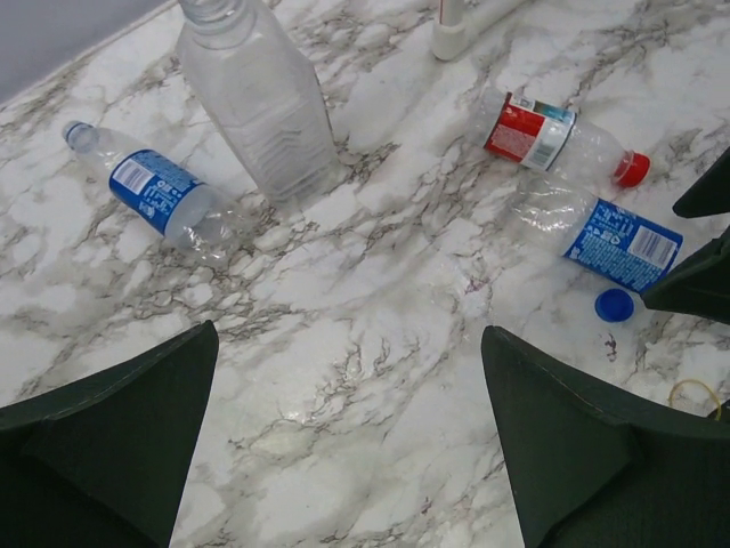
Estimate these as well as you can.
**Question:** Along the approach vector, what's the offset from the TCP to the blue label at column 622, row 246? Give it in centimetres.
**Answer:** 18 cm.

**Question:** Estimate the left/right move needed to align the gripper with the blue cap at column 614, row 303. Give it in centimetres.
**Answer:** 23 cm to the right.

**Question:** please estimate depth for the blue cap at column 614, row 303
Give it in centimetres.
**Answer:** 41 cm.

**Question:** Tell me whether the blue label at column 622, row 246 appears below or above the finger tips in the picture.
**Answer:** Above.

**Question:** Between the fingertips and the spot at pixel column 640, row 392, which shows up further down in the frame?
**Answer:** The spot at pixel column 640, row 392.

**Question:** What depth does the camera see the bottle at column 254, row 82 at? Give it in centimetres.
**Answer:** 30 cm.

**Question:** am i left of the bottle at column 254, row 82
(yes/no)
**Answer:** No.

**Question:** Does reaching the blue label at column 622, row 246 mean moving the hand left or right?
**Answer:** Right.

